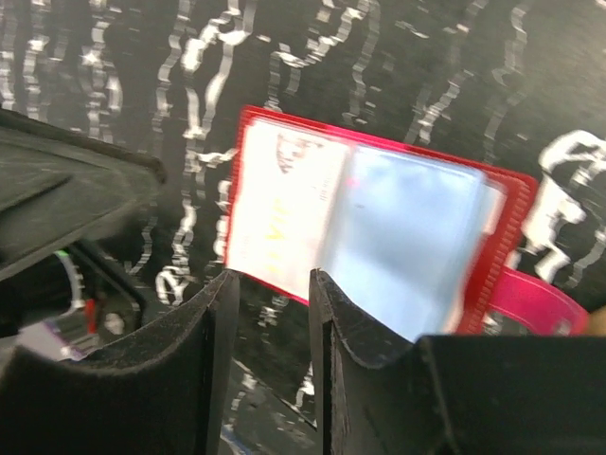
Question: Depth to the point at (425, 292), please.
[A] 0.348 m
[B] 0.194 m
Answer: [B]

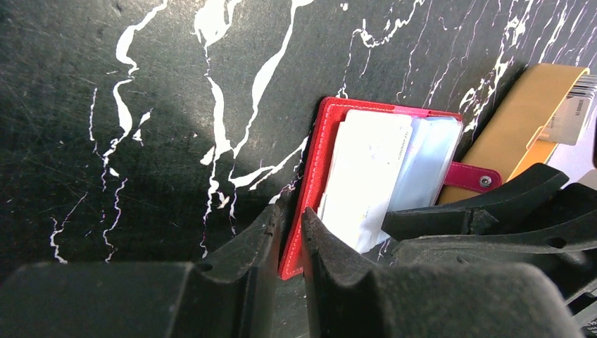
Question: Depth to the point at (137, 63), please.
[A] 0.087 m
[B] 0.140 m
Answer: [A]

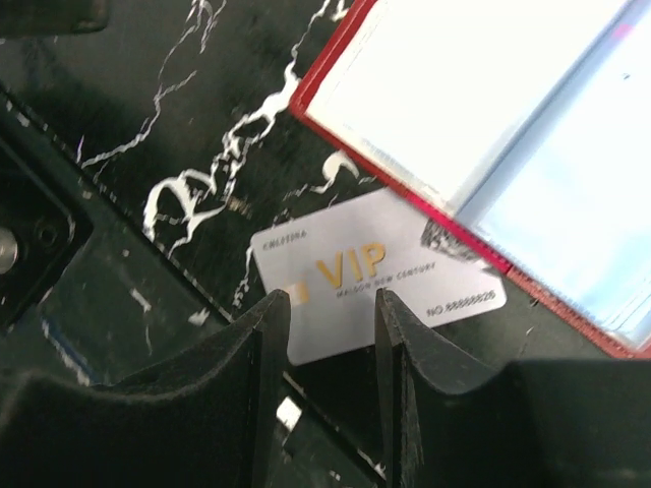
Question: Depth to the point at (58, 123), please.
[A] 0.297 m
[B] 0.196 m
[C] 0.129 m
[D] 0.085 m
Answer: [B]

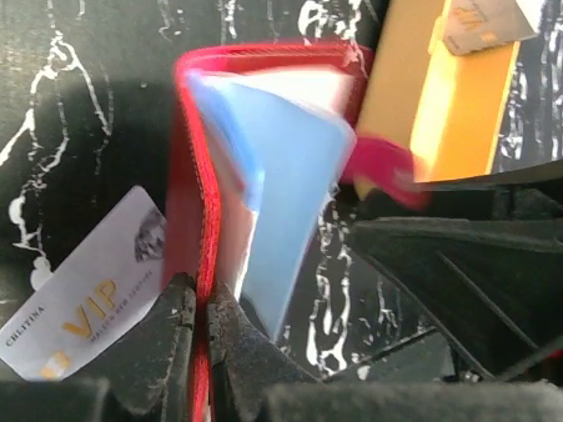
Question: Depth to the point at (370, 59), please.
[A] 0.340 m
[B] 0.728 m
[C] 1.562 m
Answer: [A]

